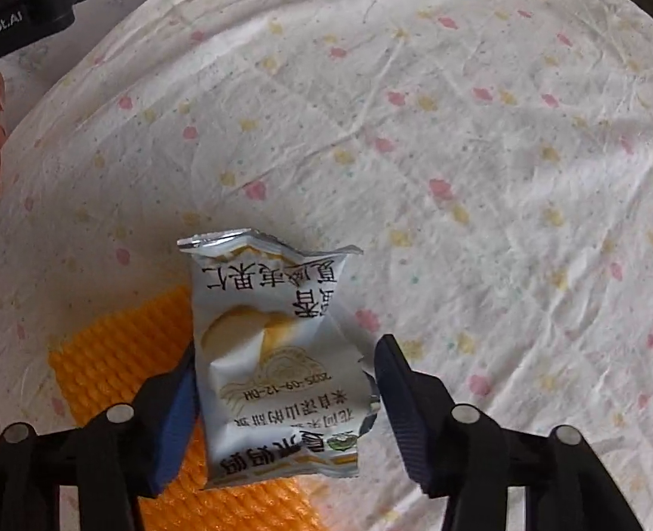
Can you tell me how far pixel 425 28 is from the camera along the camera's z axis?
0.163 metres

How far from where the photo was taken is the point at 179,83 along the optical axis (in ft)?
0.549

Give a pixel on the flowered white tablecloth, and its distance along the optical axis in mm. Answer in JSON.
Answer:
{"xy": [504, 148], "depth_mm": 143}

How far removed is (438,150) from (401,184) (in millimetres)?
23

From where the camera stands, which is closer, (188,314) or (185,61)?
(188,314)

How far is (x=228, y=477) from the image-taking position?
9.1 cm

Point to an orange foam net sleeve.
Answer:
(236, 529)

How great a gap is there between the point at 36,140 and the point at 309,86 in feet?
0.606

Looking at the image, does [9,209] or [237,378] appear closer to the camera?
[237,378]

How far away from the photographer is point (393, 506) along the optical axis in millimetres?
115

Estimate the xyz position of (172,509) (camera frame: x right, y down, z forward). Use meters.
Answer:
(-0.051, 0.085, 0.097)

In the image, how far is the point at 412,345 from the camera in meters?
0.129

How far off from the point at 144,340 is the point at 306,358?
2.34 inches

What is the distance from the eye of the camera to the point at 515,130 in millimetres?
145

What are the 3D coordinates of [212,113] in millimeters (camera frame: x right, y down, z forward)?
(-55, -75, 162)

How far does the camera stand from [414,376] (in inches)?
3.65

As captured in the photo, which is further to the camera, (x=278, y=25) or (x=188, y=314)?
(x=278, y=25)

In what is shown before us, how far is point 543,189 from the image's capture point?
13.7cm

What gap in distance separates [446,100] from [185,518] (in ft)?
0.655
